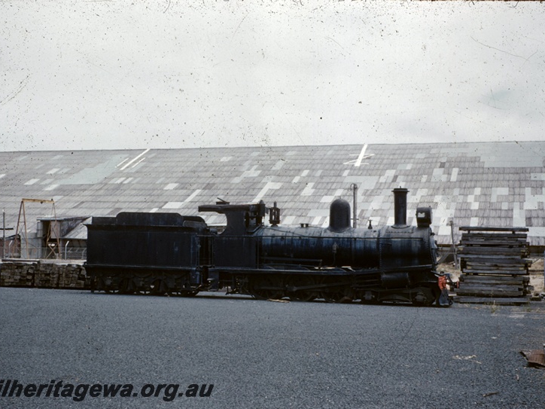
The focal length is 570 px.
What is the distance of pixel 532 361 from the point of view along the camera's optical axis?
851 cm

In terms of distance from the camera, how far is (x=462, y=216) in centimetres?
3696

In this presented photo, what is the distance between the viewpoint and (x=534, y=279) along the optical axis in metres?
28.7

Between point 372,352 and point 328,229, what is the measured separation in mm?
10205

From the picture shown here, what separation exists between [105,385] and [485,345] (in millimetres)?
6460

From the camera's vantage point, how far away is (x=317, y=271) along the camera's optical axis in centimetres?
1839

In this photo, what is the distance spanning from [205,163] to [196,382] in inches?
1717

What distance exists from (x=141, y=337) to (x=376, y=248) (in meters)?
9.91

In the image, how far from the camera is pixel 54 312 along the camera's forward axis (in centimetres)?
1328

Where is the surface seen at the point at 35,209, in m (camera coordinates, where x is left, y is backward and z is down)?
(18.95, -45.75, 0.36)

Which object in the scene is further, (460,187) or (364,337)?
(460,187)

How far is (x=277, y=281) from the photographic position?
62.3 feet

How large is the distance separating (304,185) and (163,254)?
24560 mm

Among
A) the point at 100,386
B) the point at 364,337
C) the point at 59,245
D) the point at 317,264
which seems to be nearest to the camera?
the point at 100,386

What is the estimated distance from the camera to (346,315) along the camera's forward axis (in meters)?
14.1

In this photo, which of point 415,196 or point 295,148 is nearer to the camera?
point 415,196

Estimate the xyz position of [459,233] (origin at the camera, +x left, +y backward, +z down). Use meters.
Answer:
(-11.70, -36.08, 1.79)

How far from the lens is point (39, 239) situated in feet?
131

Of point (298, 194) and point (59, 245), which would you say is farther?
point (298, 194)

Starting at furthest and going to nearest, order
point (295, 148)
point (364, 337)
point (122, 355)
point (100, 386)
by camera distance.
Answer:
point (295, 148) → point (364, 337) → point (122, 355) → point (100, 386)

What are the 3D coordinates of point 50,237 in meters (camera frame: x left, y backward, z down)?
(15.45, -39.73, 2.30)

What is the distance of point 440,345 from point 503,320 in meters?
4.60

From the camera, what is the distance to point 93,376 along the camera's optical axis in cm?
731
